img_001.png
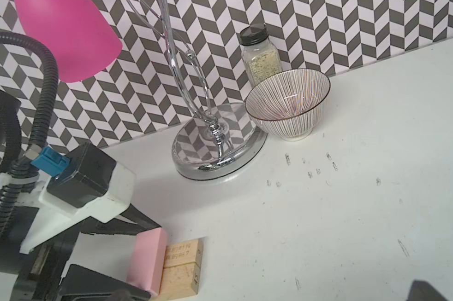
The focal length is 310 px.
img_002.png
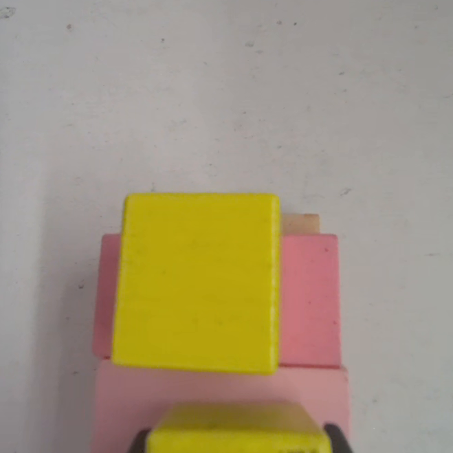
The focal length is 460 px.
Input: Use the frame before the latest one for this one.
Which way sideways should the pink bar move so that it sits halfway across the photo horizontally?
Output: right
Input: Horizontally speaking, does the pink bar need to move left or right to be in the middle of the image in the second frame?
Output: left
